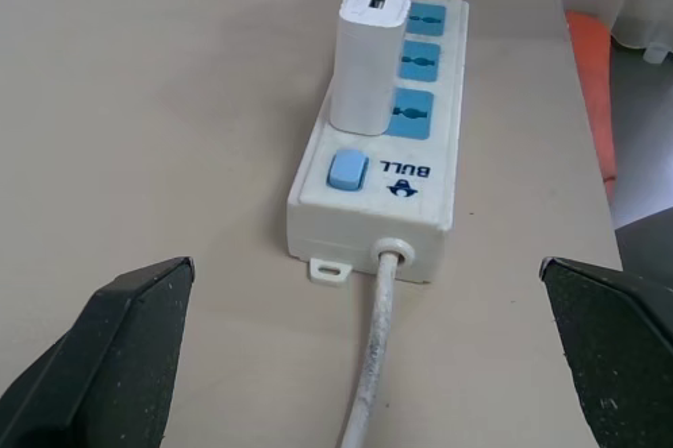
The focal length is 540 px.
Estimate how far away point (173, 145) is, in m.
0.252
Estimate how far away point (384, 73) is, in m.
0.185
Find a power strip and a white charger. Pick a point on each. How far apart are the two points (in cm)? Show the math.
Power strip: pixel (395, 169), depth: about 19.5 cm
White charger: pixel (369, 54), depth: about 17.8 cm
Difference in the image plane: about 3.8 cm
Depth difference = 19.5 - 17.8 = 1.7 cm
Straight-line distance = sqrt(difference in the image plane^2 + depth difference^2) = sqrt(3.8^2 + 1.7^2) = 4.2 cm
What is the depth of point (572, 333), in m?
0.091
